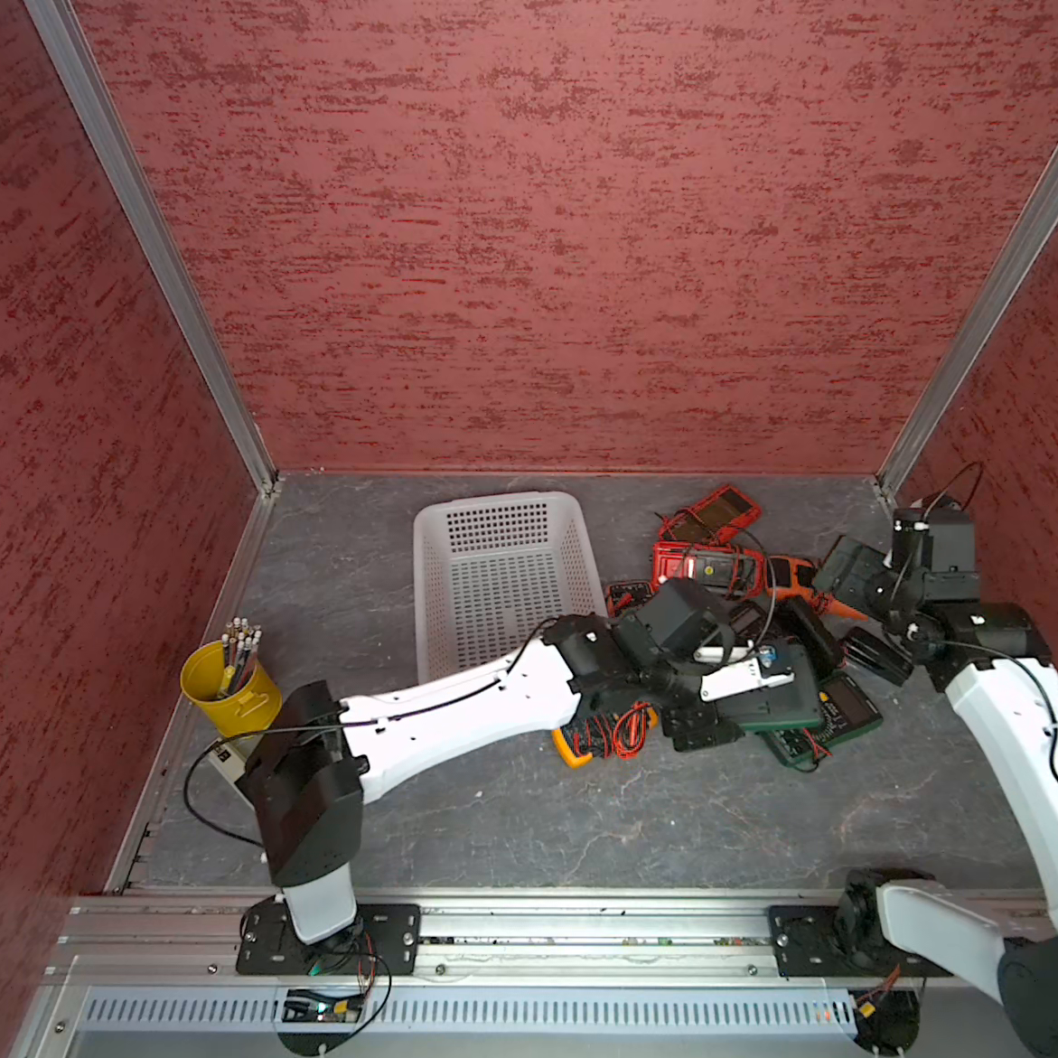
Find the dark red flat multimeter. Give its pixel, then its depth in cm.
(715, 518), 113.2 cm
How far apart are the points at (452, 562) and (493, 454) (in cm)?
25.1
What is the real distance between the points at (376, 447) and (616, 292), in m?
0.529
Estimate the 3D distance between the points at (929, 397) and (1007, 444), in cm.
17.5
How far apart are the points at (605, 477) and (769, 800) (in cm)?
62.5
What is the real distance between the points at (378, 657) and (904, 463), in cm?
101.3
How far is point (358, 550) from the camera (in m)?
1.117
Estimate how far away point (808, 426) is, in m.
1.187
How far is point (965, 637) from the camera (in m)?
0.514
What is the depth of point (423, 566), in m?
0.969
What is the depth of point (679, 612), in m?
0.567
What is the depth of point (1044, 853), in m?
0.442
